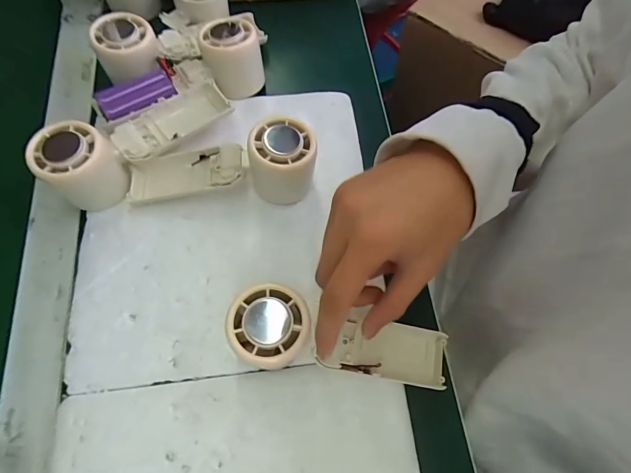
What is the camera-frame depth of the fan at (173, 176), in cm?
31.9
